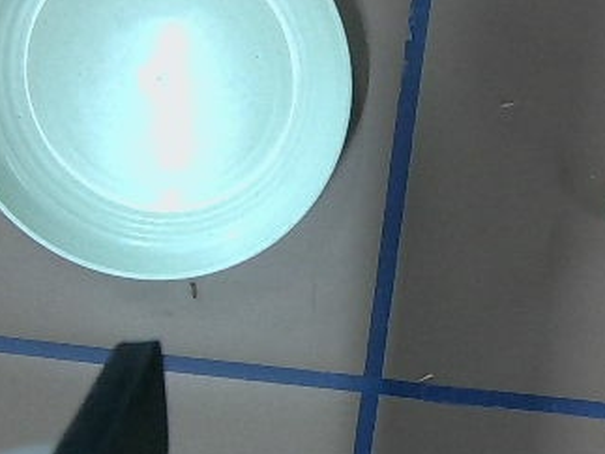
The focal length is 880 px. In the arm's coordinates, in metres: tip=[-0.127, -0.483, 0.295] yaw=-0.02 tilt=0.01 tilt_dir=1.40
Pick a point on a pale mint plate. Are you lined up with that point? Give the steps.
Pale mint plate: pixel (150, 72)
Spot straight below the gripper: (398, 109)
Gap right in the picture ≈ -0.124 m
Gap up in the picture ≈ 0.021 m
Picture right, in the arm's axes = (cos(yaw), sin(yaw)) = (cos(-0.02), sin(-0.02)) = (1.000, -0.020)
Picture up, in the arm's axes = (-sin(yaw), cos(yaw)) = (0.020, 1.000)
Move = gap right × picture right + gap up × picture up = -0.124 × (1.000, -0.020) + 0.021 × (0.020, 1.000) = (-0.124, 0.023) m
Goal = tip + move = (-0.127, -0.483) + (-0.124, 0.023) = (-0.251, -0.460) m
Distance to move = √((-0.124)² + 0.023²) = 0.126 m
Lined up (within 0.02 m)? 0.126 ≥ 0.02, so no
